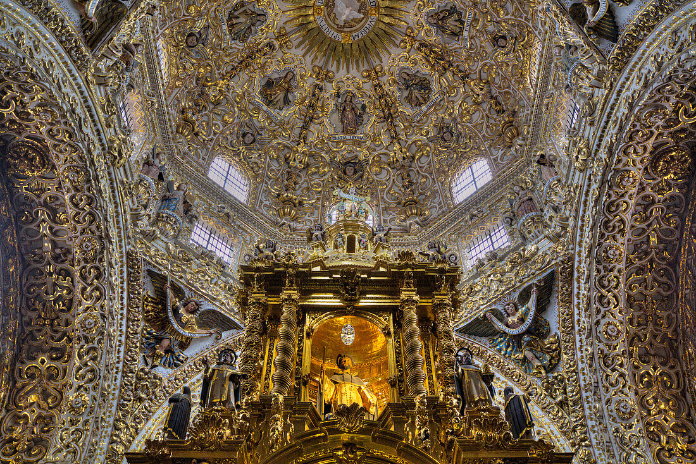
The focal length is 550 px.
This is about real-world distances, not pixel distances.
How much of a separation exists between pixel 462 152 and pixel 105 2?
14.8 metres

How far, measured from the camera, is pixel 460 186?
2317 cm

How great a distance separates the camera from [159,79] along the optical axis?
19266mm

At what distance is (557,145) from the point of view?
59.5ft

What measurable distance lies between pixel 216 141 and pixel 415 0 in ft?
34.6

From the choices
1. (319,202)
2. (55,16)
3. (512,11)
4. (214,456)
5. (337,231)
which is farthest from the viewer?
(319,202)

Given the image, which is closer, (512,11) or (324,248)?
(324,248)

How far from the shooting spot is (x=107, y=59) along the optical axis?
47.5 feet

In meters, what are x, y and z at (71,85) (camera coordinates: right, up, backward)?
(-6.79, 3.61, -13.40)

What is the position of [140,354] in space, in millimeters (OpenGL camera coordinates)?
(-5638, -3331, -14852)

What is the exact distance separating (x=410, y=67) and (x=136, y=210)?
14471 mm

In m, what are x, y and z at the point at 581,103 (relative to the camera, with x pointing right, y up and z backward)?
(6.66, 3.66, -15.59)

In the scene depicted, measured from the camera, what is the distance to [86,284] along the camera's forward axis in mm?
14406

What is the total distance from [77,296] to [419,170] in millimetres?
15262

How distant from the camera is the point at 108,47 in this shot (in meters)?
14.5

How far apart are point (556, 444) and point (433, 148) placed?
1427cm

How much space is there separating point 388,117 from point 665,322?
15023mm

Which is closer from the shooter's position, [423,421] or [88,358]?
[423,421]

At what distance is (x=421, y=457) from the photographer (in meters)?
8.88

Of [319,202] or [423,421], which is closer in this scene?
[423,421]

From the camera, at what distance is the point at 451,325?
47.9 ft

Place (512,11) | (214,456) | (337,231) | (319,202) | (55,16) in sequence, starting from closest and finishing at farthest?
(214,456), (55,16), (337,231), (512,11), (319,202)

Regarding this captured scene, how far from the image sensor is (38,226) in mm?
13914
